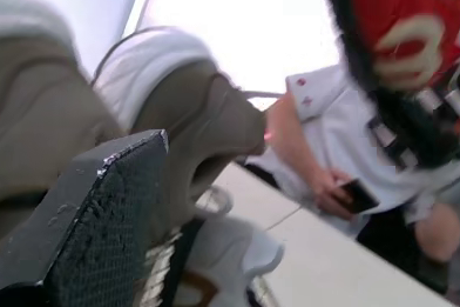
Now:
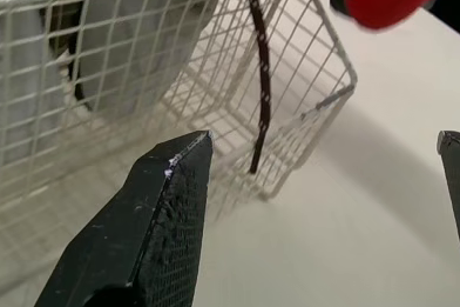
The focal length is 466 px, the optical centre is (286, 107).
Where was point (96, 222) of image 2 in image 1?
on the gripper
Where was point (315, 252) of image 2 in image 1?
out of view
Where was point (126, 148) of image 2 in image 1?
out of view
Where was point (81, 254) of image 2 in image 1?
on the gripper
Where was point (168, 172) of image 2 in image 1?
on the gripper
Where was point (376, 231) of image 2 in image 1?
out of view
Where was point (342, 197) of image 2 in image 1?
out of view
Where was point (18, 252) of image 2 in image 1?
out of view
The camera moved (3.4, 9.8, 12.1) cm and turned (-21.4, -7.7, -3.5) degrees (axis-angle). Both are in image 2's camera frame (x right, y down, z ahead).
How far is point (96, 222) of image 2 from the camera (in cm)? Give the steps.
Match in image 1: it moves with the camera, so can't triangulate
Depth by eye ≈ 6.5 cm
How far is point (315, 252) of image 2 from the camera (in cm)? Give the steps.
Match in image 1: out of view, so can't triangulate
Depth by eye ≈ 30.0 cm
